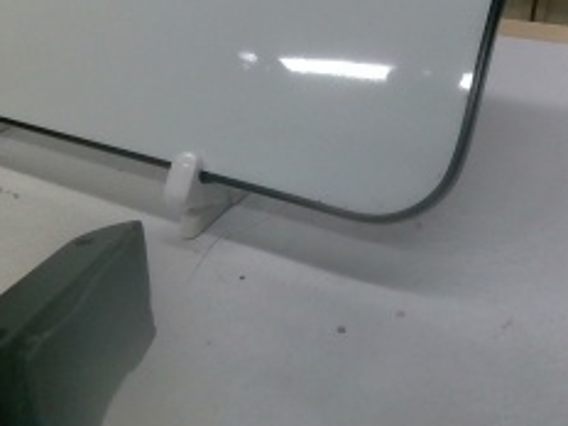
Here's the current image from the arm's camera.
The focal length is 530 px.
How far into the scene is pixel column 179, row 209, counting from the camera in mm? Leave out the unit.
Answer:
218
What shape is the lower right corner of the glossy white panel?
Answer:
Smoothly rounded
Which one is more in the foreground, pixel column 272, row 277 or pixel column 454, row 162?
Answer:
pixel column 454, row 162
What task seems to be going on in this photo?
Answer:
It isn't clear, but the gripper seems to be near the lower edge of a glossy white panel, not holding anything in view.
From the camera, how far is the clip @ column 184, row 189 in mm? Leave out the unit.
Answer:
215
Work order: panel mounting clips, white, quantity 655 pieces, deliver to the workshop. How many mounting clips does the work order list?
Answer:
The work order lists 655 pieces.
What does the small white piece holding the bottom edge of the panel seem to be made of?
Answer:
It seems to be made of plastic.
